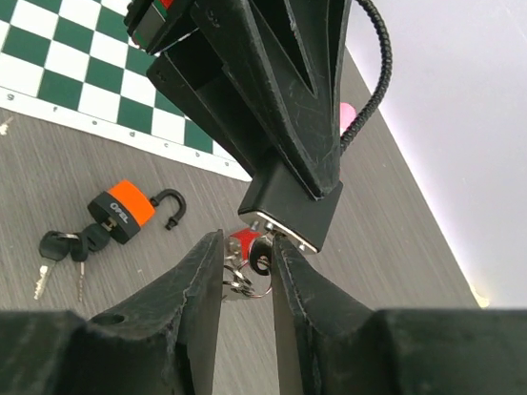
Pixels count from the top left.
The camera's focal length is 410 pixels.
Q: If you reflected this image in a mirror held along its bottom edge, would the reflection show the key near 54,243 to the right or left of the small black hook near 170,193?
A: left
Q: If the small black hook near 170,193 started tipping sideways toward the key near 54,243, which side of the small black hook near 170,193, left or right as the camera sees it, would need a brace?
A: left
